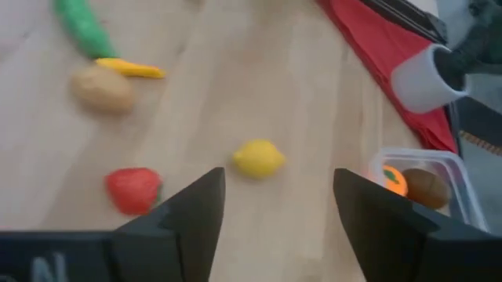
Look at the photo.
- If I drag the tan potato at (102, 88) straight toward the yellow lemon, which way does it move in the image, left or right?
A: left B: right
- B
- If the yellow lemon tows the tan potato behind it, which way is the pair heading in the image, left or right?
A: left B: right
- B
